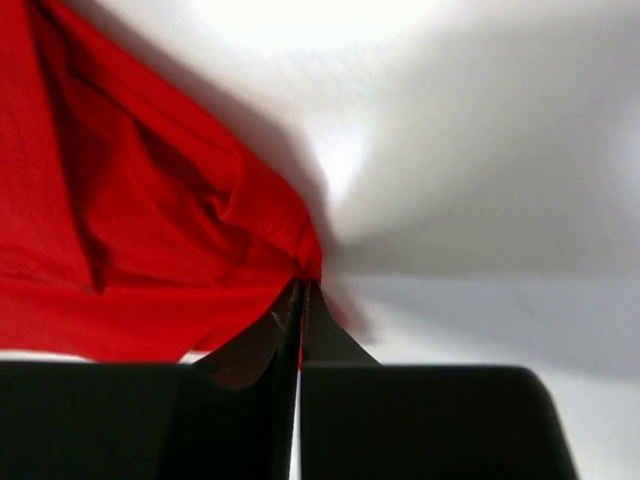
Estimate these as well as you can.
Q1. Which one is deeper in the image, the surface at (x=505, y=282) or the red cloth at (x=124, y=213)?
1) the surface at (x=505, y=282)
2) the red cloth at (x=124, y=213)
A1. 2) the red cloth at (x=124, y=213)

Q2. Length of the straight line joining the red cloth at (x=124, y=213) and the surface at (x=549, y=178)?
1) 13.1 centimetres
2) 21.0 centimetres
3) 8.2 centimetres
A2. 1) 13.1 centimetres

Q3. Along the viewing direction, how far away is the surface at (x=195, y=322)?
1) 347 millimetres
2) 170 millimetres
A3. 2) 170 millimetres

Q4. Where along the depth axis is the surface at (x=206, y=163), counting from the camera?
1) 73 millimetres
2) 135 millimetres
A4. 2) 135 millimetres

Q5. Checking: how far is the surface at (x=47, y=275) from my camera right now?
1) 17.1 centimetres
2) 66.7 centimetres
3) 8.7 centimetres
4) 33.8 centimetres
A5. 1) 17.1 centimetres

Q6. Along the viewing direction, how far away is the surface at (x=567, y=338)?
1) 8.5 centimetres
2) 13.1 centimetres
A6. 2) 13.1 centimetres

